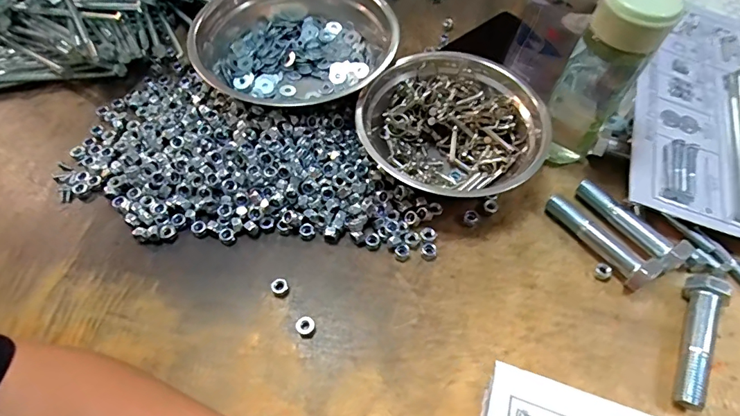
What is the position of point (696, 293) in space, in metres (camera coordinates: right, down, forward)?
(0.316, 0.083, 0.423)

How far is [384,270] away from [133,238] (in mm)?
262

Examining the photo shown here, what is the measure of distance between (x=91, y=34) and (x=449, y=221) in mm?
551

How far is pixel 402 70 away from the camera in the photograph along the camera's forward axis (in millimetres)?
534

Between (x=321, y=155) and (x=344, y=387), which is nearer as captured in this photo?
(x=344, y=387)

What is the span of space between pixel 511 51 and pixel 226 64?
36.5cm

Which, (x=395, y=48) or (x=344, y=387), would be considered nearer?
(x=344, y=387)

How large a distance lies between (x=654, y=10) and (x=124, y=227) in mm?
547

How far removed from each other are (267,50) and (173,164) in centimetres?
22.3

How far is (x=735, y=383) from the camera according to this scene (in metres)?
0.40

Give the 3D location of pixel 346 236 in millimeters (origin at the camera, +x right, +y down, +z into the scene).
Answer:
(-25, 31, 464)

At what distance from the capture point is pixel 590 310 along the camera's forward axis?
43.9 cm

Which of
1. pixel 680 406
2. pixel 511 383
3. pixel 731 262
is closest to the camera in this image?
pixel 511 383

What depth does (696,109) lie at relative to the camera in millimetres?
533

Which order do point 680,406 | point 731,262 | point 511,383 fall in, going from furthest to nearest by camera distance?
point 731,262 > point 680,406 > point 511,383

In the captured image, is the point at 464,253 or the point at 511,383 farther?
the point at 464,253

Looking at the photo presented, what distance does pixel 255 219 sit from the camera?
0.46m

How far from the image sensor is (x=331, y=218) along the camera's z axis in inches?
18.24

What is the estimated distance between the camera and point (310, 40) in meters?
0.61

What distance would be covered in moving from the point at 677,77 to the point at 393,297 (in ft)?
1.52

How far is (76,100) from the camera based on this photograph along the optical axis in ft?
1.84

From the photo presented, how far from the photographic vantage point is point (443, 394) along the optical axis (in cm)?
39.1

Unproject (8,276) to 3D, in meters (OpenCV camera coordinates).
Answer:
(-0.366, 0.070, 0.441)
